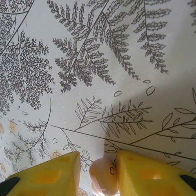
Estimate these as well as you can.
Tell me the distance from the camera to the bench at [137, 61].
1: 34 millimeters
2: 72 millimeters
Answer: 2: 72 millimeters
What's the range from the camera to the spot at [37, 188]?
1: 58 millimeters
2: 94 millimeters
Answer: 1: 58 millimeters
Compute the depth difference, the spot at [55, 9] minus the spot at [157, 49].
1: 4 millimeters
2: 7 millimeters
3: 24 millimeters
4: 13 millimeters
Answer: 3: 24 millimeters
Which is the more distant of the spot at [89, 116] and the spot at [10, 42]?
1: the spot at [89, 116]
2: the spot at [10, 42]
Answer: 2: the spot at [10, 42]
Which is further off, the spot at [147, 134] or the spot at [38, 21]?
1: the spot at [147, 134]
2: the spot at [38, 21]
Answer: 2: the spot at [38, 21]
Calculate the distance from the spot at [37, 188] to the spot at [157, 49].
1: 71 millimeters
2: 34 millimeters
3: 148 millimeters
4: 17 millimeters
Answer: 1: 71 millimeters
